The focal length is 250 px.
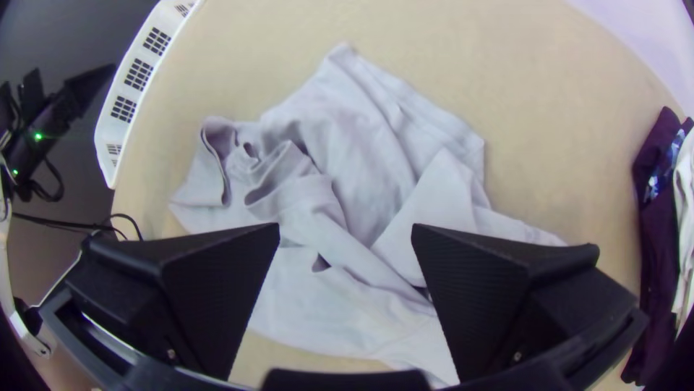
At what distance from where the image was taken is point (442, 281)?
8.1cm

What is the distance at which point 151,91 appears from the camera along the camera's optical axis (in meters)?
0.408

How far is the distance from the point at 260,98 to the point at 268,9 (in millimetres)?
171

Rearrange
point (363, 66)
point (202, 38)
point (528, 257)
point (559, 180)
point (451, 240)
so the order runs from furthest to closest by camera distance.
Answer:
point (202, 38) > point (363, 66) > point (559, 180) > point (451, 240) > point (528, 257)

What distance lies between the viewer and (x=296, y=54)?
11.50 inches

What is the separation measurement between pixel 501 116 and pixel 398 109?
106mm

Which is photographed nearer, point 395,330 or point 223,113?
point 395,330

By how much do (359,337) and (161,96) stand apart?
53.2 centimetres

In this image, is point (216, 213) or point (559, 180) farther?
point (216, 213)

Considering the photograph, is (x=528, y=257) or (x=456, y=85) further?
(x=456, y=85)

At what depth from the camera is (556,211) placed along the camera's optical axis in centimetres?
17.6

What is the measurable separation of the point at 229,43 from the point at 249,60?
0.077 m

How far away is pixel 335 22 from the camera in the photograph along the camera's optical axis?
0.934 feet

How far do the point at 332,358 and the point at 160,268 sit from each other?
25.6 centimetres

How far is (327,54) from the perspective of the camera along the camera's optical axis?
0.278 metres

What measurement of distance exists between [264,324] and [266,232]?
0.746 ft

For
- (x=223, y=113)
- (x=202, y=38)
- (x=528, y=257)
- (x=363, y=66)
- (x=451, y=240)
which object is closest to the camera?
(x=528, y=257)

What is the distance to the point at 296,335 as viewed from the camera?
0.750ft

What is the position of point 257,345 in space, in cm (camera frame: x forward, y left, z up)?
(23.9, 11.4, -22.8)

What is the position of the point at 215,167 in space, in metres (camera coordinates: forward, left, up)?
(0.269, 0.159, -0.002)

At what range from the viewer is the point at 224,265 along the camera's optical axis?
2.60 inches

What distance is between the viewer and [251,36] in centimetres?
32.8

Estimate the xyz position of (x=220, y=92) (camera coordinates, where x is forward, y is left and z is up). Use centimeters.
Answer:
(32.3, 18.8, 10.9)
